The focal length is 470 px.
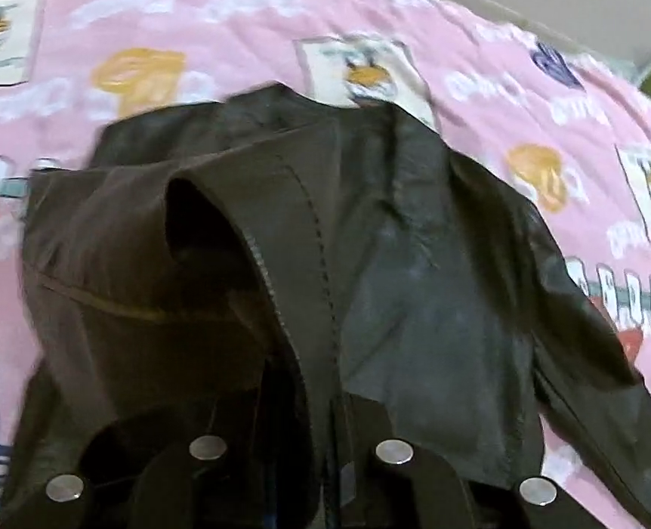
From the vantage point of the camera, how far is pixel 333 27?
625 millimetres

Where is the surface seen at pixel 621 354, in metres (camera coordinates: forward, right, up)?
(0.528, 0.401, -0.123)

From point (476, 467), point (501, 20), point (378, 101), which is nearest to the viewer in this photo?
point (476, 467)

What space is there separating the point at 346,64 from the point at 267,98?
0.139m

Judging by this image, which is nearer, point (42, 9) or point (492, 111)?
point (42, 9)

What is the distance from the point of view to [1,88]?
17.87 inches

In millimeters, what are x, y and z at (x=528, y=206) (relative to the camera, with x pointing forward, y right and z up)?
(549, 259, 71)

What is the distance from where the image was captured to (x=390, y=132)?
1.895 ft

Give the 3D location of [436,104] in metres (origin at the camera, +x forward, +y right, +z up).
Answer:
(0.636, 0.164, 0.231)

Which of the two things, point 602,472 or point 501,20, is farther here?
point 501,20

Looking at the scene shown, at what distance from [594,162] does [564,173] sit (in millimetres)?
99

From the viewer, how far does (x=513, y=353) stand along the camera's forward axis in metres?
0.518

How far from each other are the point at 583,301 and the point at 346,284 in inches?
12.15

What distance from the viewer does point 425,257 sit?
53.9cm

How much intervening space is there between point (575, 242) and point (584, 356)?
17.7 centimetres

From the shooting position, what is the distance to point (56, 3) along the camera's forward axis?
0.512 meters

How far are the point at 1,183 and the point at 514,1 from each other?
73.08 inches

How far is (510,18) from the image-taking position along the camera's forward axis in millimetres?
1627

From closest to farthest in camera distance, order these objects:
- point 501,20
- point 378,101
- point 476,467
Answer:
point 476,467
point 378,101
point 501,20

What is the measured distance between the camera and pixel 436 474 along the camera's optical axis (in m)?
0.072

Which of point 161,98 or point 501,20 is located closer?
point 161,98

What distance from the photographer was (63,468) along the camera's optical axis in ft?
1.158

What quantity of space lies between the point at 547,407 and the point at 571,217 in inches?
11.61
